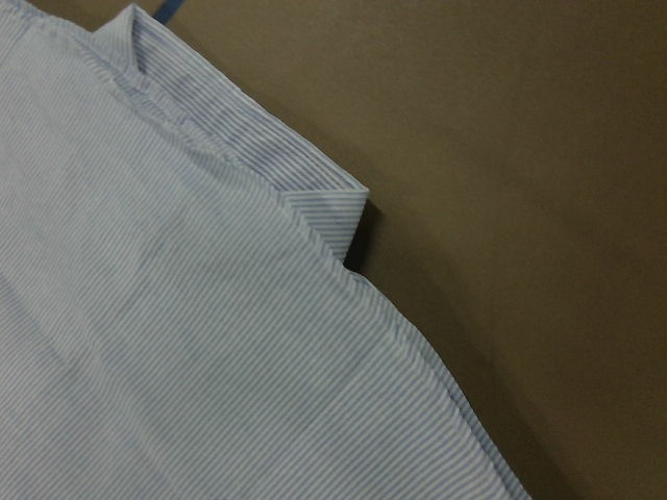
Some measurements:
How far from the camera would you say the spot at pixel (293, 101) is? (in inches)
8.5 in.
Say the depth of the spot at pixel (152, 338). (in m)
0.217 m.
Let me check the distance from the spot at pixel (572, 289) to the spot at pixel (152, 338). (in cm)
17.6 cm.
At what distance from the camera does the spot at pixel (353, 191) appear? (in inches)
7.6 in.
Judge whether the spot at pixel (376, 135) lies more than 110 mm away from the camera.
Yep.
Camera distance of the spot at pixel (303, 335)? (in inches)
7.6 in.
